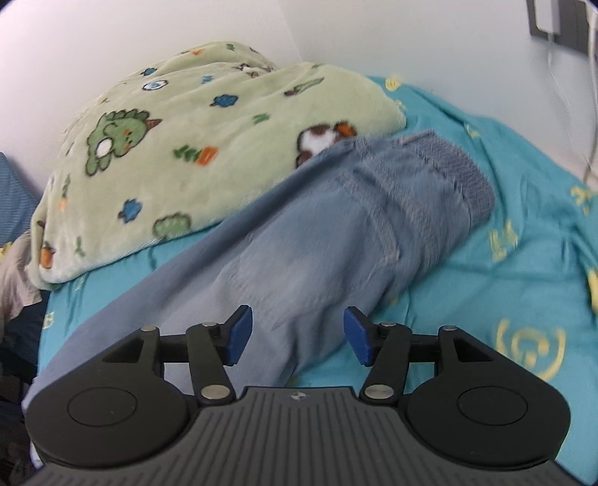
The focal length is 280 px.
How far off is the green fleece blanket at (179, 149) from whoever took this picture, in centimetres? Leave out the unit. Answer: 43.1
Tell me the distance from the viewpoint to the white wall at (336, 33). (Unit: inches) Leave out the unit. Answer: 25.1
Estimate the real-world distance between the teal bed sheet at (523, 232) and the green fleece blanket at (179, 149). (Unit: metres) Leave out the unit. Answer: 0.505
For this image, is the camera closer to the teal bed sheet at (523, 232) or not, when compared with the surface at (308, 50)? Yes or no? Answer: yes
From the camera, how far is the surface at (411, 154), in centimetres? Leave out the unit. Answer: 25.6
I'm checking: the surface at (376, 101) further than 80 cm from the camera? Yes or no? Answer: no
